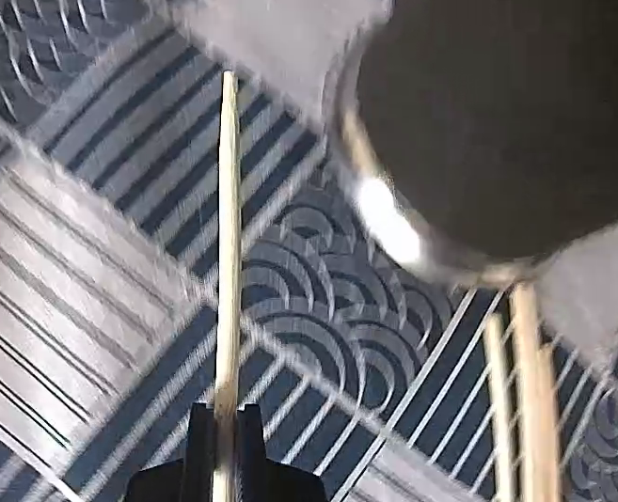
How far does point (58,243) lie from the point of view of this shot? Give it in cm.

17.7 cm

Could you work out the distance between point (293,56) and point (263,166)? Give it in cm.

5.2 cm

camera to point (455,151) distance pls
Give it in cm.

18.0 cm

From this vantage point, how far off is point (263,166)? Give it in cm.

20.7 cm

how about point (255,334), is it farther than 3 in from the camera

yes

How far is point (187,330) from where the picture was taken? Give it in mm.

183 mm

